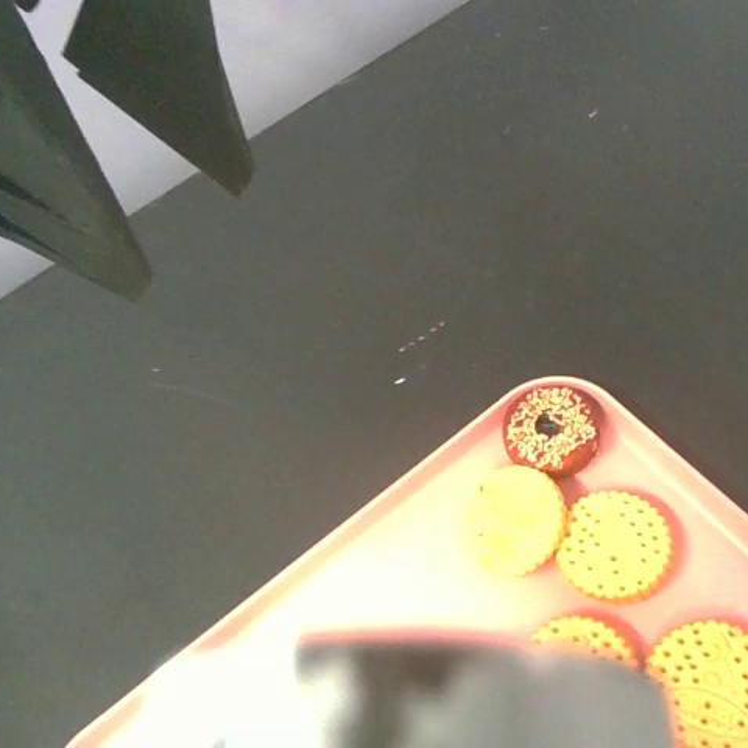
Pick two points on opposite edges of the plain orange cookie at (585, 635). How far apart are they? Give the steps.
Actual size ≈ 3.5 cm
Edge pixels: (544, 625), (636, 648)
Size in the image = √((636 - 544)² + (648 - 625)²) = 95 px
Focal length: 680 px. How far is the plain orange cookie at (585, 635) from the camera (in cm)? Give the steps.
Depth = focal length × actual size / size in the image = 680 × 3.5 / 95 = 25.1 cm
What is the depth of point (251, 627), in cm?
30.4
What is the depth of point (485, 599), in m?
0.286
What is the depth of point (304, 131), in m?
0.517
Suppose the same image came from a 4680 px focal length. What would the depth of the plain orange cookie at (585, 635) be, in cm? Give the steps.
Depth = focal length × actual size / size in the image = 4680 × 3.5 / 95 = 172.4 cm
